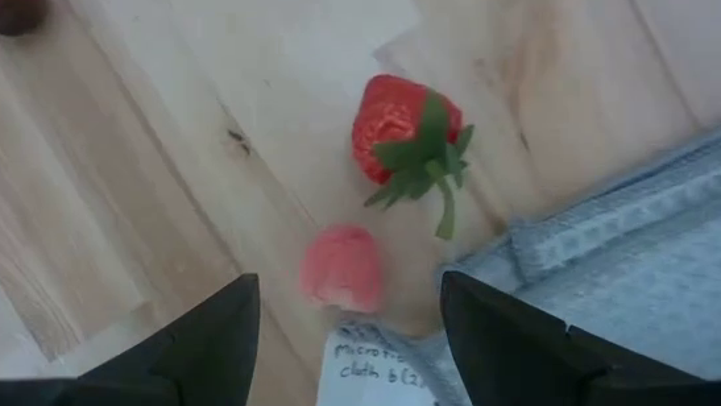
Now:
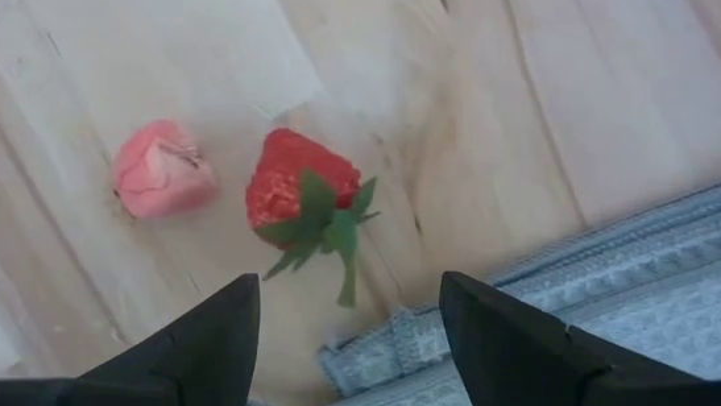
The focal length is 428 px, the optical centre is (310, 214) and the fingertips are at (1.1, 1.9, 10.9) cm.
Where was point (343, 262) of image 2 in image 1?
[443, 194]
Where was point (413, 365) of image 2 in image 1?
[535, 274]
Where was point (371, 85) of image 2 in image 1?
[468, 11]
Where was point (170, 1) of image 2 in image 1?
out of view
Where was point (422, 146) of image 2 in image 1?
[522, 64]
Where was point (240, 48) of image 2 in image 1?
out of view
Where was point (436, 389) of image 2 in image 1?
[561, 296]
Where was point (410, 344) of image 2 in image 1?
[531, 252]
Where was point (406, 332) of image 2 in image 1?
[526, 240]
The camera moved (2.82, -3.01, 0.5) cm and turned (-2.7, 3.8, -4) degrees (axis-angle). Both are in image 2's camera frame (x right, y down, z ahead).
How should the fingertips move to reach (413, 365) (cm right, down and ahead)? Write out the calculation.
Match in image 1: (535, 274)
Lens distortion: small
With the camera's turn undone = (535, 274) rotated by (2.7, -3.8, 4) degrees = (495, 266)
Disparity in y = 266 - 365 = -99 px
Pixels from centre = 266 - 214 = 52 px
Depth = (focal length * move down - pixels from centre * move ahead) / disparity = (428 * (-3.01) - 52 * 0.5) / (-99) = (-1288.28 - 26) / (-99) = -1314.28 / (-99) = 13.3 cm
Right of the camera = (x - centre x) * depth / focal length = (413 - 310) * 13.3 / 428 = 3.2 cm
Down from the camera = (y - centre y) * depth / focal length = (365 - 214) * 13.3 / 428 = 4.7 cm
Offset = (right, down, depth) - fingertips = (3.2, 4.7, 13.3) - (1.1, 1.9, 10.9) = (2.1, 2.8, 2.4) cm
Between the fingers? no
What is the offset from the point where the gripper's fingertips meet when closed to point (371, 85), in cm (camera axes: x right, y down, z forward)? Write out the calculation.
Match in image 1: (468, 11)
Lens distortion: small
With the camera's turn undone = (468, 11) rotated by (2.7, -3.8, 4) degrees = (454, 1)
Disparity in y = 1 - 85 = -84 px
Pixels from centre = 1 - 214 = -213 px
Depth = (focal length * move down - pixels from centre * move ahead) / disparity = (428 * (-3.01) - (-213) * 0.5) / (-84) = (-1288.28 - (-106.5)) / (-84) = -1181.78 / (-84) = 14.1 cm
Right of the camera = (x - centre x) * depth / focal length = (371 - 310) * 14.1 / 428 = 2.0 cm
Down from the camera = (y - centre y) * depth / focal length = (85 - 214) * 14.1 / 428 = -4.2 cm
Offset = (right, down, depth) - fingertips = (2.0, -4.2, 14.1) - (1.1, 1.9, 10.9) = (0.9, -6.1, 3.2) cm
Between the fingers? no
